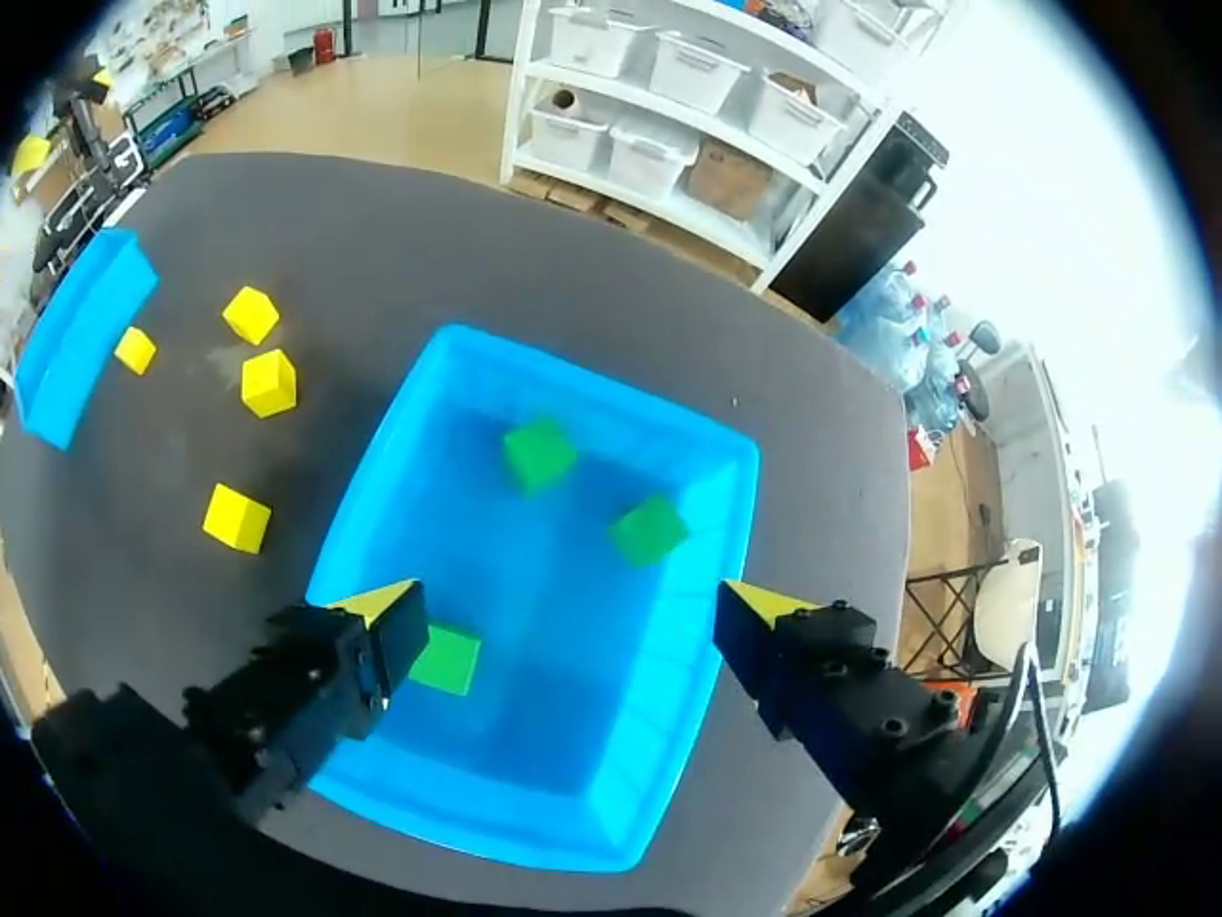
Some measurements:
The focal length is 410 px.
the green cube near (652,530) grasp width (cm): 4
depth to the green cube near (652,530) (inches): 8
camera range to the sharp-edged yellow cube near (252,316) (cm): 21
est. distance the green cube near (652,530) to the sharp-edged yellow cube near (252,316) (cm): 31
